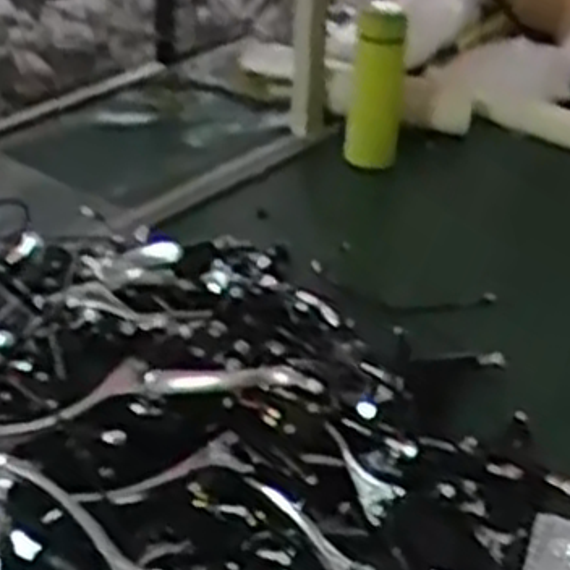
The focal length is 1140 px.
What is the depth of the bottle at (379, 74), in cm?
144.3
